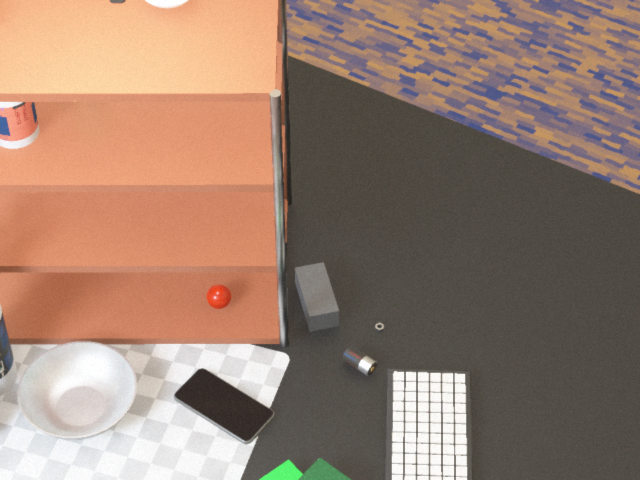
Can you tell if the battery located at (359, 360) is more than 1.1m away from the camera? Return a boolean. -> True
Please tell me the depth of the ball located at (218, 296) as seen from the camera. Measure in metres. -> Roughly 2.52m
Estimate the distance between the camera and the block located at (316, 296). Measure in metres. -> Roughly 2.54m
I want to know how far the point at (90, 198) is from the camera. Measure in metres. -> Roughly 2.47m
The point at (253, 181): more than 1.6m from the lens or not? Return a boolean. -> True
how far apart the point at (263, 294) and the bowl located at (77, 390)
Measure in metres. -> Roughly 0.34m
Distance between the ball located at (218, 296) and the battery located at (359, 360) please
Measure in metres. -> Roughly 0.25m
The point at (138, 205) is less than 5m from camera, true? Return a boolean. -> True
